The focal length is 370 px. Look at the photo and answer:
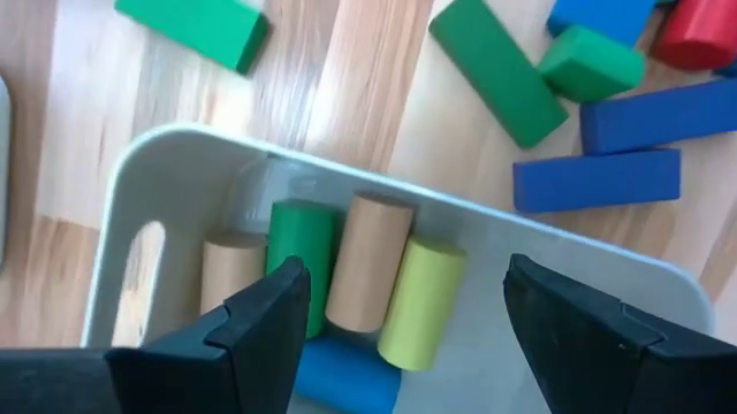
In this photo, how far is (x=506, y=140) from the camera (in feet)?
0.615

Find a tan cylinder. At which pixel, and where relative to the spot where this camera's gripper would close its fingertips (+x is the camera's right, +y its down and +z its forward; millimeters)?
[369,259], offset (-11, 2, 55)

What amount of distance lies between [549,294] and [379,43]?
14.5 cm

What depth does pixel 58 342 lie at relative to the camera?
0.207 meters

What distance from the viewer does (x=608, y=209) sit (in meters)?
0.193

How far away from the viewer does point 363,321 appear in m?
0.169

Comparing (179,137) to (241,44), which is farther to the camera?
(241,44)

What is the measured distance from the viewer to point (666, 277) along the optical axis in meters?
0.118

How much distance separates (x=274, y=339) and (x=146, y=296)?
0.162 meters

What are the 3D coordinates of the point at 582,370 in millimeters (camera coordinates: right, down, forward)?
(41, 31, 72)

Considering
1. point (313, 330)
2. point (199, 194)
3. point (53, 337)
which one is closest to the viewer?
point (199, 194)

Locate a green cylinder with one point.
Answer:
(301, 248)

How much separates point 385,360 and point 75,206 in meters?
0.181

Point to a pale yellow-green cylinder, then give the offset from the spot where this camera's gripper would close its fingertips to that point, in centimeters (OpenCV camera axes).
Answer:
[420, 300], offset (1.2, 2.1, 5.8)

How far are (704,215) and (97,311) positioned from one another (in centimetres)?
27.2

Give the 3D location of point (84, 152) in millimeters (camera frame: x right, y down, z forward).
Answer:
(-147, -30, 188)

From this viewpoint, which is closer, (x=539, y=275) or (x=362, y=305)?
(x=539, y=275)

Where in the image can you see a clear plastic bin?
[173, 173]

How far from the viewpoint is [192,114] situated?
0.185 m

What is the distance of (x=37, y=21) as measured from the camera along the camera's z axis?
17.8cm

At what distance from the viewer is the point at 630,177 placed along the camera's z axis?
6.78 inches
